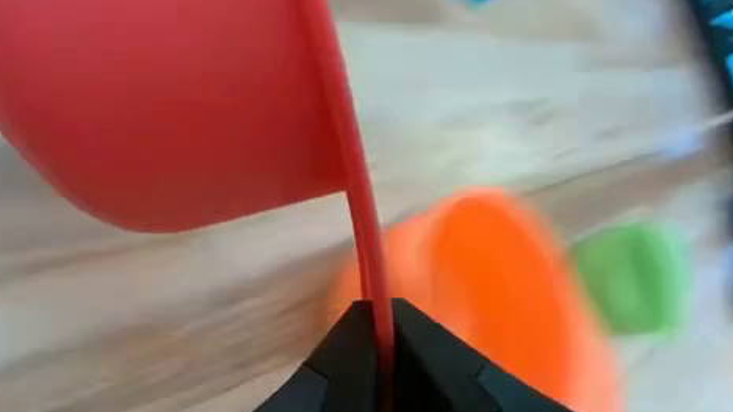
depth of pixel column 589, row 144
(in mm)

Somewhere near 388 mm.

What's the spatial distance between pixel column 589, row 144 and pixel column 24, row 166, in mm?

My estimate is 365 mm.

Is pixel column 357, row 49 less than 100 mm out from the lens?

No

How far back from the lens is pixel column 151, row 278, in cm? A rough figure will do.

Estimated at 15 cm.

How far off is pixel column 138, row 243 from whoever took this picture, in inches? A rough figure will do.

It's roughly 6 in from the lens.

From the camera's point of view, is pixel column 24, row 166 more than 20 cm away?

No

